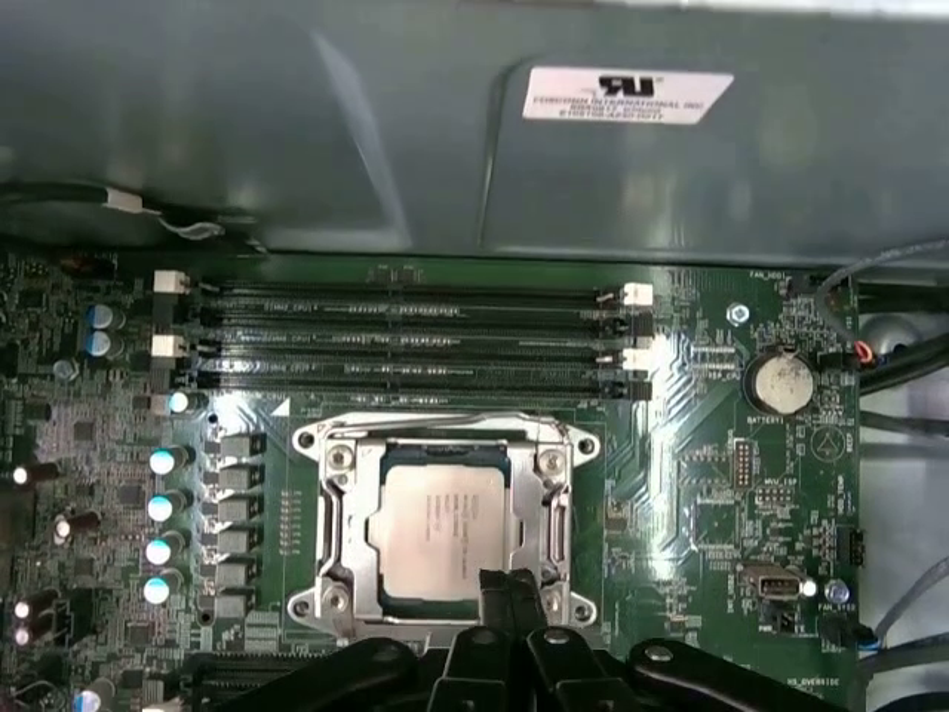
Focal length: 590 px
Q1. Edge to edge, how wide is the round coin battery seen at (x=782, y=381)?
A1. roughly 2.4 cm

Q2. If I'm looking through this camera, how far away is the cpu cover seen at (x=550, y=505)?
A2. Depth: 19.2 cm.

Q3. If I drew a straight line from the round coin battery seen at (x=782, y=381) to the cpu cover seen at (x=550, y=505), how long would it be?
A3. Looks like 8.8 cm.

